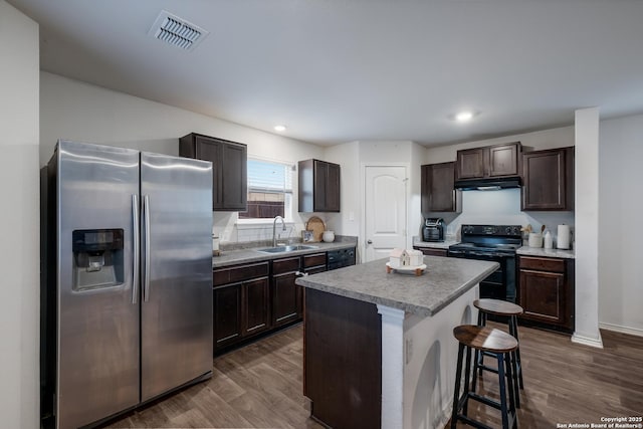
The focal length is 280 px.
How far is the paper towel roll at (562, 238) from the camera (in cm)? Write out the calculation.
Endpoints: (564, 224), (563, 249)
Physical size ~ 31.6 cm
Apparent size = sqrt((564 - 563)**2 + (249 - 224)**2) = 25 px
Depth = focal length * physical size / apparent size = 280 * 31.6 / 25 = 353.9 cm
